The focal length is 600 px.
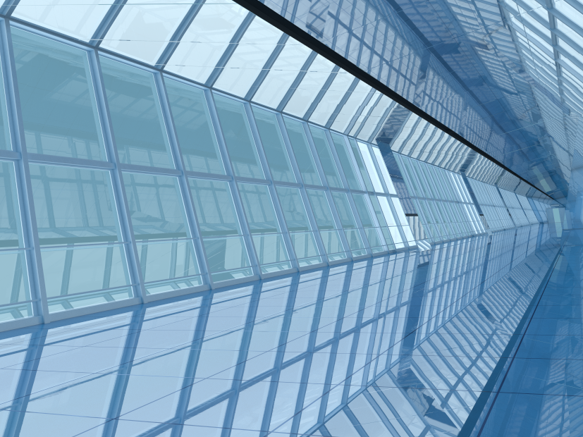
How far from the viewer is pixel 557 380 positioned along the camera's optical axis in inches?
161

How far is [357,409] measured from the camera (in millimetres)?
3777

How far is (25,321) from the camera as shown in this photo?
830cm

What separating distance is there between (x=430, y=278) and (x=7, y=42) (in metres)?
8.34

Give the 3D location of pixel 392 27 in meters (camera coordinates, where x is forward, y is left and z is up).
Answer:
(8.32, -1.47, 2.72)

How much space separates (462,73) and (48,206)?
43.6 m

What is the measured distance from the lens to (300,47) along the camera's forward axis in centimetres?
861

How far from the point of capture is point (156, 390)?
4.51m

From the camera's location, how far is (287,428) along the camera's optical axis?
3524 mm

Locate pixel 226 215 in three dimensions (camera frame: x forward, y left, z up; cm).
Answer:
(3978, 414, 30)

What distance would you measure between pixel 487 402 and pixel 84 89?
164 feet

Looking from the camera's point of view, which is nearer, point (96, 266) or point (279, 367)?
point (279, 367)

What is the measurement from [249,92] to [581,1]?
314 inches

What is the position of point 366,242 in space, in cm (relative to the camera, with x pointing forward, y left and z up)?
(2129, -257, -73)

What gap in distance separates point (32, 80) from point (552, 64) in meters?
48.0

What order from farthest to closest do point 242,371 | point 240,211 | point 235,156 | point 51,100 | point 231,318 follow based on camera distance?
point 51,100
point 235,156
point 240,211
point 231,318
point 242,371

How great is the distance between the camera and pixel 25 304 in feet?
162

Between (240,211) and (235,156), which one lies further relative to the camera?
(235,156)

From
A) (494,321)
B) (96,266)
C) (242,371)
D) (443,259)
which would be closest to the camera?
(242,371)

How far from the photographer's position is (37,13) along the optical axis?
857cm

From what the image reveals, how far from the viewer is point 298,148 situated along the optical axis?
39864mm

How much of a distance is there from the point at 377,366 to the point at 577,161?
18.6 metres

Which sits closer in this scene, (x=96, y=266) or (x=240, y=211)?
(x=240, y=211)
